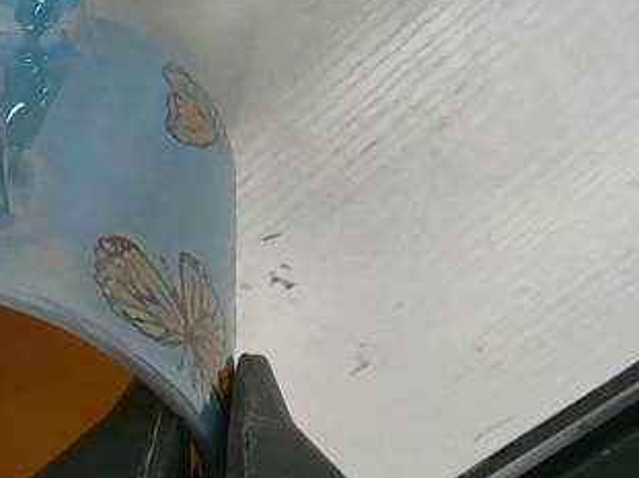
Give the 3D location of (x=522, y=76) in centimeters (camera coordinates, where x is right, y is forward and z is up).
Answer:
(5.7, 23.7, 4.6)

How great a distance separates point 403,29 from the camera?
0.229m

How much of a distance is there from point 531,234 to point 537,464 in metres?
0.098

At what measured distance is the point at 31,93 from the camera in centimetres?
13.8

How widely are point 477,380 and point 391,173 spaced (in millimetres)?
85

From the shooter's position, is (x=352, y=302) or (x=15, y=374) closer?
(x=15, y=374)

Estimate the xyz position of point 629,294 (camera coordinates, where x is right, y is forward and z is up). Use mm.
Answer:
(100, 272, -18)

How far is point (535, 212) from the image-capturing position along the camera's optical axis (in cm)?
25.7

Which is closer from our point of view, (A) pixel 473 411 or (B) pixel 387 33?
(B) pixel 387 33

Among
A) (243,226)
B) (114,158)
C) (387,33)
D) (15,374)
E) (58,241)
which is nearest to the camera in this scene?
(58,241)

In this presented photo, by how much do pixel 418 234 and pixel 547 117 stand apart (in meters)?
0.051

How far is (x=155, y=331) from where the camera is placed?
108 millimetres

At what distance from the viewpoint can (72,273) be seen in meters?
0.104

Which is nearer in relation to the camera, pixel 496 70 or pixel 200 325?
pixel 200 325

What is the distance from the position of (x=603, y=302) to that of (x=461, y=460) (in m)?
0.078

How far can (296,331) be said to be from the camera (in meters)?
0.272

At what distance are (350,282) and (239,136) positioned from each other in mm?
61

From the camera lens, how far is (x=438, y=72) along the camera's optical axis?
23.5 cm

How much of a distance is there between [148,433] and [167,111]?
7.8 centimetres

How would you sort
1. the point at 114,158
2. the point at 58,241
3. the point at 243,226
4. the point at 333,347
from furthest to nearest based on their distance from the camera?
the point at 333,347 → the point at 243,226 → the point at 114,158 → the point at 58,241

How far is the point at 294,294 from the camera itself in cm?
26.5

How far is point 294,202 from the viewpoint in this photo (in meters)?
0.251

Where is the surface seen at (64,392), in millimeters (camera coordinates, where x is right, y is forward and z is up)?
(-51, 155, -31)
